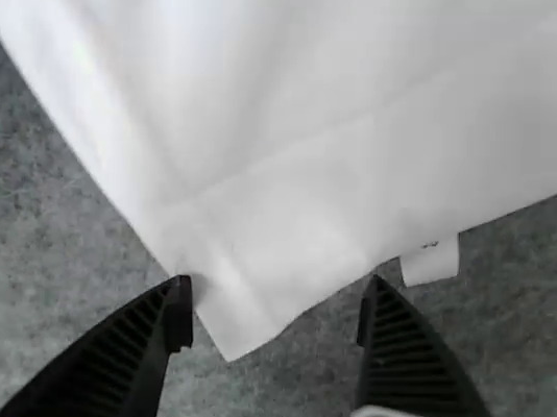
Input: What is the depth value of the small label? Round it. Say it as you would aloud.
Output: thirteen centimetres
Input: With the gripper opened to 4 centimetres, will the small label fit between the fingers? Reply YES or NO.
Output: YES
